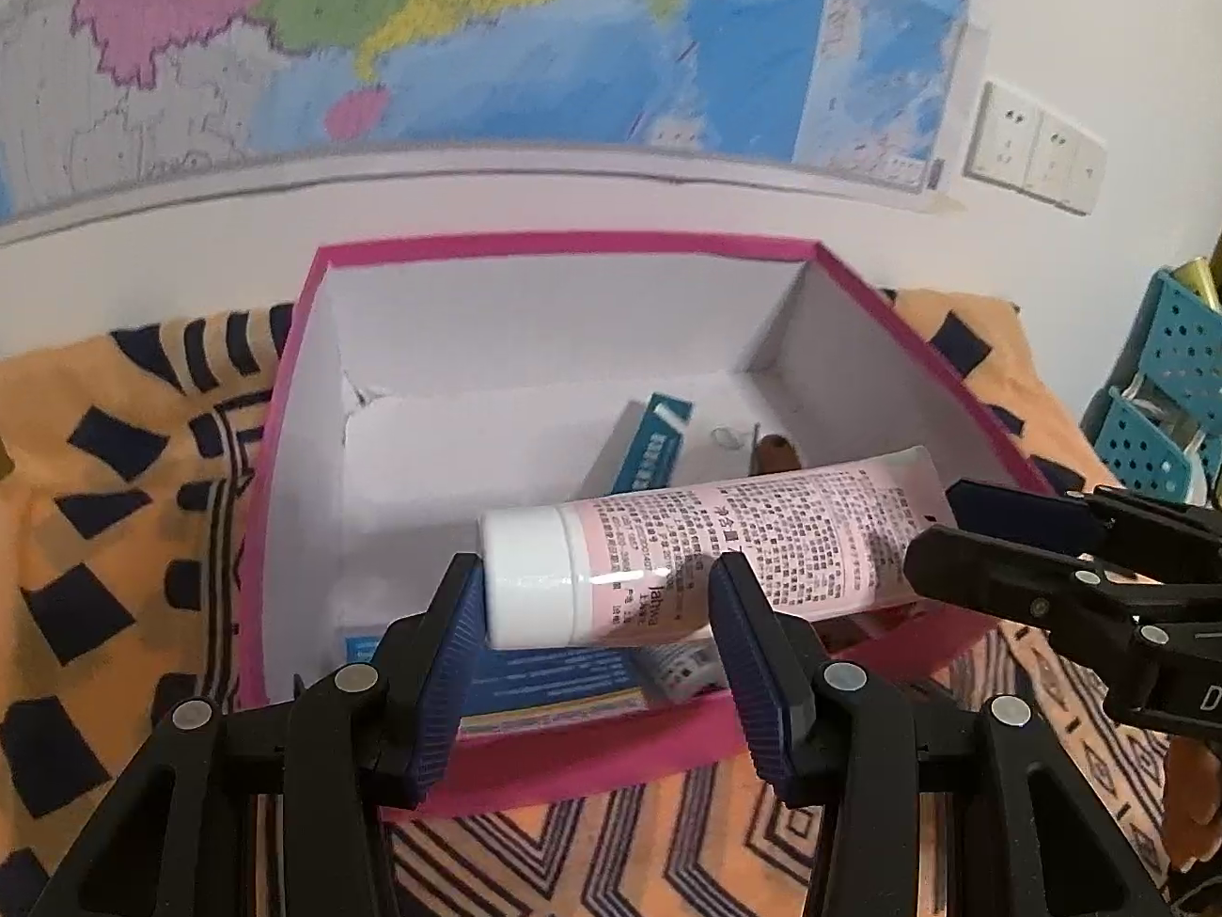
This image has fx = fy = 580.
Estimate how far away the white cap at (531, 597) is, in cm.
12.4
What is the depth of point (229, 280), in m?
0.295
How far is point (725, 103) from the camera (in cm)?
31.2
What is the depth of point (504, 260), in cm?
29.3
